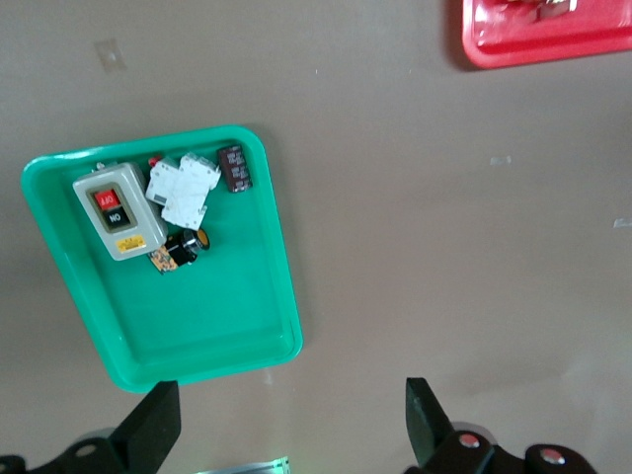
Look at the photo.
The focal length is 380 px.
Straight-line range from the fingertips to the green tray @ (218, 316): 391 mm.
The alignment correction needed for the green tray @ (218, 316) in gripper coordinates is 130 mm left and 74 mm down.
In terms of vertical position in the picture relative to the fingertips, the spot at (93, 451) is further down.
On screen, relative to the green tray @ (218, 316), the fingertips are lower.
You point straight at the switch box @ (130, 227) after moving 196 mm left and 55 mm up.
